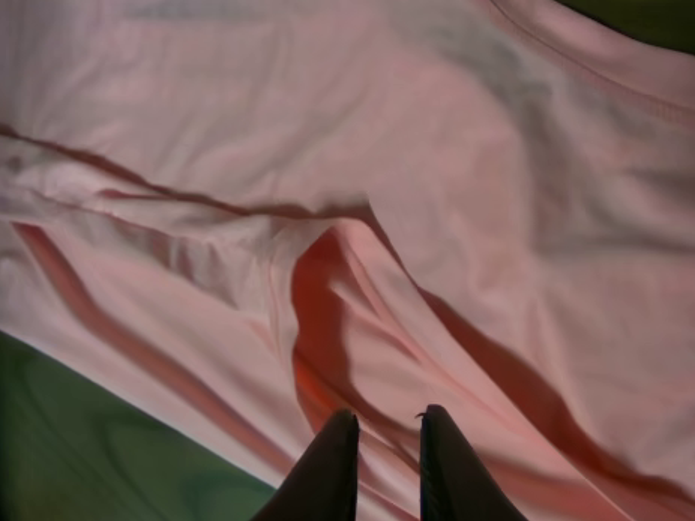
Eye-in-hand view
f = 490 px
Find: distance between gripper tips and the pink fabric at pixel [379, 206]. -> 0.145 m
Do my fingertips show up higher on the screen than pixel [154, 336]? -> no
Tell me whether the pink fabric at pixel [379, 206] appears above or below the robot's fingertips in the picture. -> above
